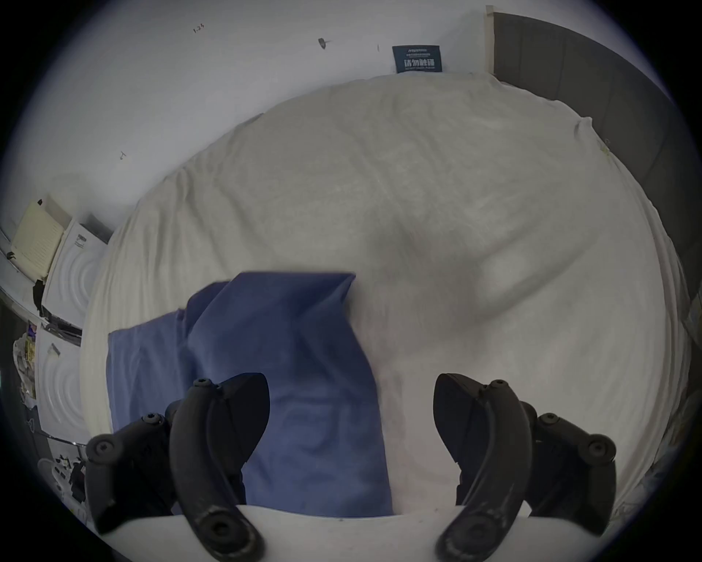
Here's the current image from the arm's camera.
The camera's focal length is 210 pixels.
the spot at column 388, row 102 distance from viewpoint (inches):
12.4
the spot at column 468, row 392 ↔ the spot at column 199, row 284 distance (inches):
11.2
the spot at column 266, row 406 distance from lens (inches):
3.9
